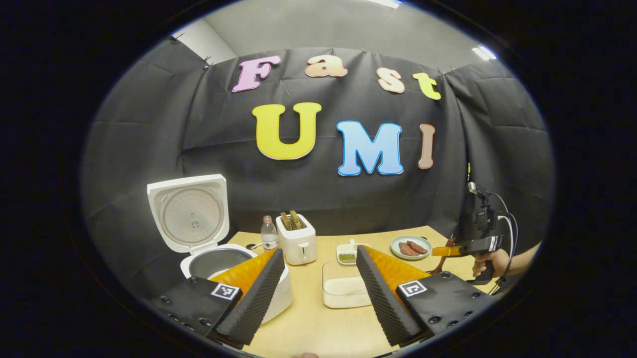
Q: Distance from camera: which is greater, the rice tub at pixel (x=343, y=291) or pixel (x=338, y=79)?
A: Pixel (x=338, y=79), by depth.
Q: Distance from camera: which is greater, pixel (x=365, y=167) or the white rice cooker at pixel (x=219, y=261)?
A: Pixel (x=365, y=167), by depth.
Q: How much distance separates the camera from pixel (x=315, y=145) (inches)?
A: Close to 31.3 inches.
Q: Estimate how far from the lens pixel (x=380, y=102) is. Report lengths in inches.
A: The depth is 29.5 inches.
Q: The white rice cooker at pixel (x=219, y=261) to pixel (x=365, y=167), how far (inches)?
A: I get 32.4 inches.
